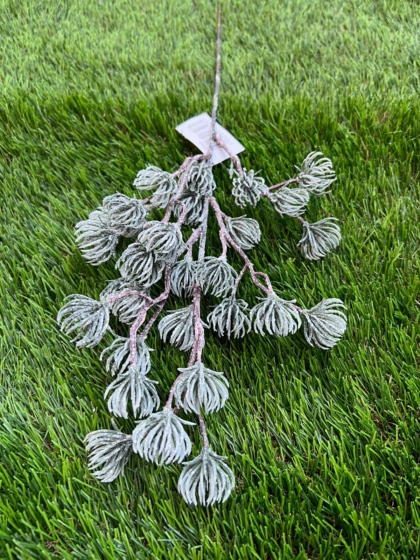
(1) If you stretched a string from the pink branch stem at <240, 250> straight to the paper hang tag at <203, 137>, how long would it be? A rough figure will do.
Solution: Around 223 millimetres
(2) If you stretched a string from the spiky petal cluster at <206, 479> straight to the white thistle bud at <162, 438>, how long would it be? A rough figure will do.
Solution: Around 57 millimetres
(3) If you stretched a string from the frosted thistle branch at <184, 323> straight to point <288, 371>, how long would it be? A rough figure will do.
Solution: Around 120 millimetres
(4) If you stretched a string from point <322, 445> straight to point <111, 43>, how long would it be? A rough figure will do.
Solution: Around 702 millimetres
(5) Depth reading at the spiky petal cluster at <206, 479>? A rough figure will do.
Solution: Around 575 millimetres
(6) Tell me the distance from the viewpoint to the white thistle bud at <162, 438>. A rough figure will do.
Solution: Around 562 millimetres
